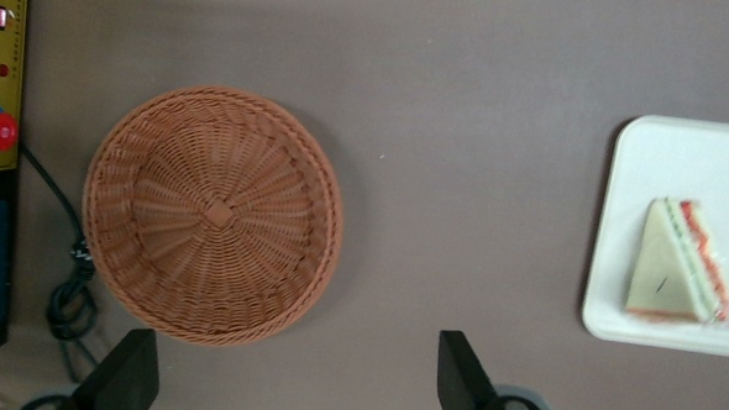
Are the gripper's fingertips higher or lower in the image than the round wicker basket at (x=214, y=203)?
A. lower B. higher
A
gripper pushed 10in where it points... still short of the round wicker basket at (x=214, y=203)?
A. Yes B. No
A
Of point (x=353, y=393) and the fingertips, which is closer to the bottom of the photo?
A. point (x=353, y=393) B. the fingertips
A
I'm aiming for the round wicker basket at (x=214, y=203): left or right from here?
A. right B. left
B
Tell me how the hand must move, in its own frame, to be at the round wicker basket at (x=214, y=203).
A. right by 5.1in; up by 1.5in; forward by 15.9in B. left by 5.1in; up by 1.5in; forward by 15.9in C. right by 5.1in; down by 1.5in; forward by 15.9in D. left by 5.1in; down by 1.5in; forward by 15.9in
D
